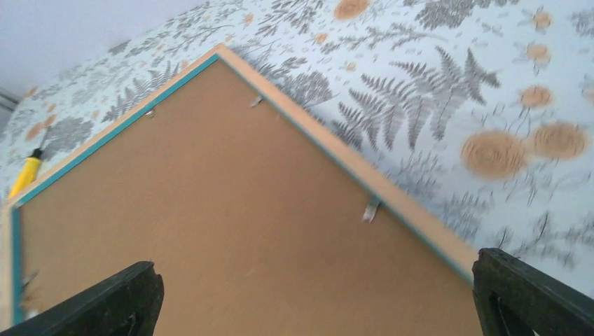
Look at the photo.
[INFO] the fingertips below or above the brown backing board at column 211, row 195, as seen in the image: below
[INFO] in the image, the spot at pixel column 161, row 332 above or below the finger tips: below
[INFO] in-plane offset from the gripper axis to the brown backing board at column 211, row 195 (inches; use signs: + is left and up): [4, -3]
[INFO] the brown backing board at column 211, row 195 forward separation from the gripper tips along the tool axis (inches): 7
